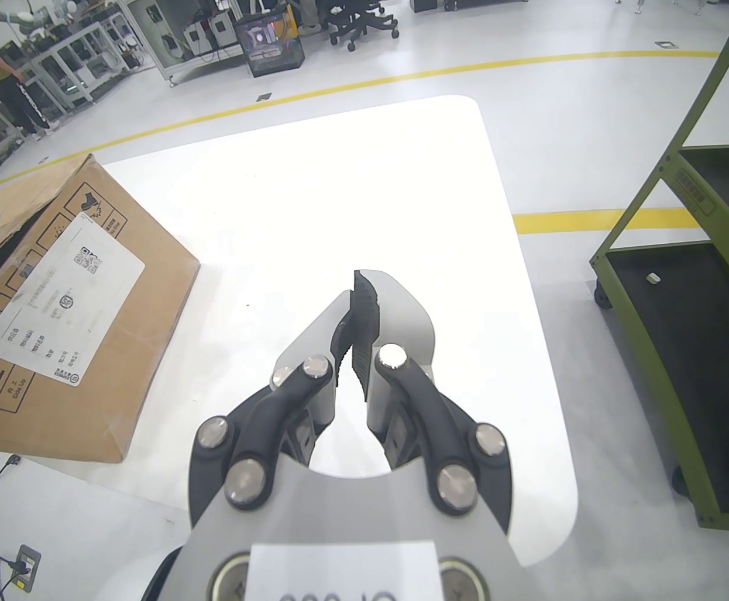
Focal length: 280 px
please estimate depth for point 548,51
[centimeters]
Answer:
It's about 167 cm away.
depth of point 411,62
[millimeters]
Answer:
The depth is 1914 mm.
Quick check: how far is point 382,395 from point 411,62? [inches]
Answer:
They're about 101 in apart.
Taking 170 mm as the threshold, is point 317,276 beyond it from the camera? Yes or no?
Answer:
yes
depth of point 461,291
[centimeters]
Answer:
Depth: 27 cm.
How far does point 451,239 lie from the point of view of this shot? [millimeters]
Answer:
It's about 301 mm away.
